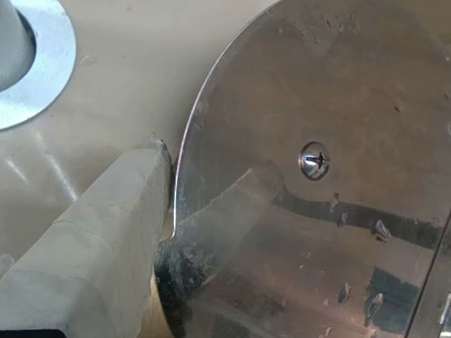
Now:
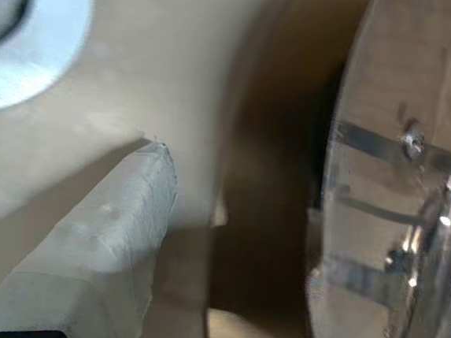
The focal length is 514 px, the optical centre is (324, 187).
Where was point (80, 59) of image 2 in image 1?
[60, 104]
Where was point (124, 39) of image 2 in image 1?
[96, 92]
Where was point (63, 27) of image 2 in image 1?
[50, 81]
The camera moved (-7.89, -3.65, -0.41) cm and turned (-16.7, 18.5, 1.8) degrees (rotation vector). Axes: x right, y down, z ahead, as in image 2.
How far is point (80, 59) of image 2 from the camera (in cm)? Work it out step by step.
Same point in image 1: (60, 104)
Lens distortion: small
Without the rotation = (60, 104) rotated by (16.7, -18.5, -1.8) degrees = (-263, -100)
Parallax in x = -263 − 80 = -343 px
Pixels from centre = -263 − 324 = -587 px
Depth = (focal length × move right − pixels from centre × move ahead) / parallax = (514 × (-7.89) − (-587) × (-0.41)) / (-343) = (-4055.46 − 240.67) / (-343) = -4296.13 / (-343) = 12.5 cm
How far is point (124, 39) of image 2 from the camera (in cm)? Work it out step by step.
Same point in image 1: (96, 92)
Lens distortion: small
Without the rotation = (96, 92) rotated by (16.7, -18.5, -1.8) degrees = (-203, -114)
Parallax in x = -203 − 124 = -327 px
Pixels from centre = -203 − 324 = -527 px
Depth = (focal length × move right − pixels from centre × move ahead) / parallax = (514 × (-7.89) − (-527) × (-0.41)) / (-327) = (-4055.46 − 216.07) / (-327) = -4271.53 / (-327) = 13.1 cm
